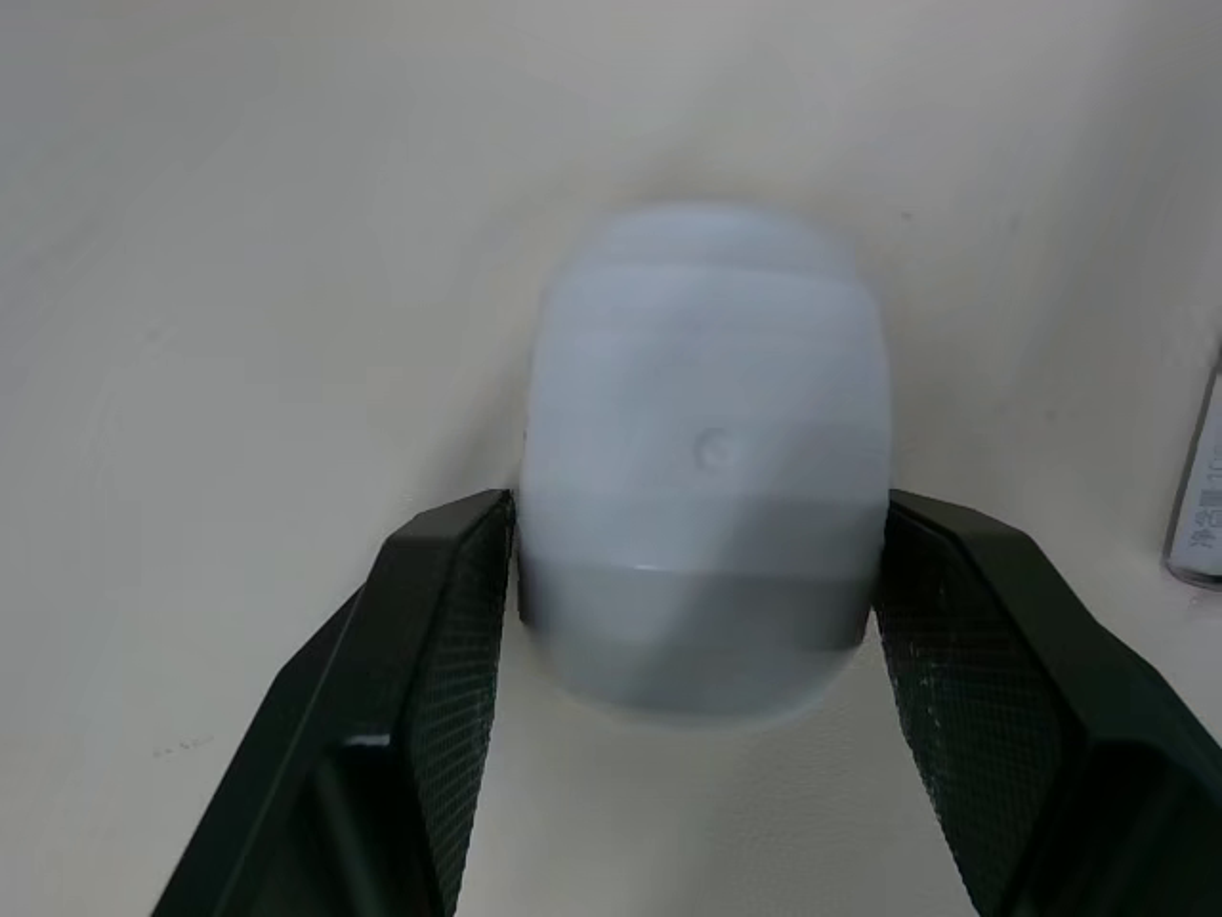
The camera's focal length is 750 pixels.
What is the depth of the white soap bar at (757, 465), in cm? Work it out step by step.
Physical span ~ 4.2 cm
Edges: (528, 442), (889, 479)
Apparent span = sqrt((889 - 528)**2 + (479 - 442)**2) = 363 px
Distance = focal length * physical span / apparent span = 750 * 4.2 / 363 = 8.7 cm
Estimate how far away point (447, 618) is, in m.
0.068
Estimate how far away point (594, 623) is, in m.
0.083
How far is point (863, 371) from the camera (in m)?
0.087
